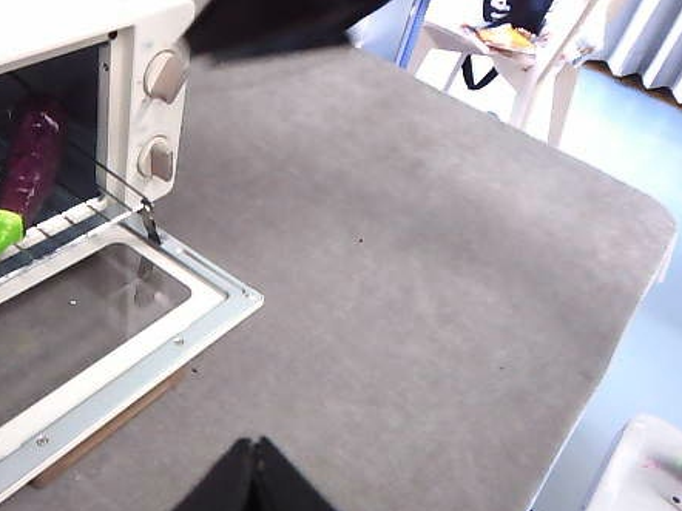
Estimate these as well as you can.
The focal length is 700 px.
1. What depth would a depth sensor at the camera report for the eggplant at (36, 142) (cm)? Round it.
52 centimetres
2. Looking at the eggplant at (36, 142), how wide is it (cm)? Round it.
4 centimetres
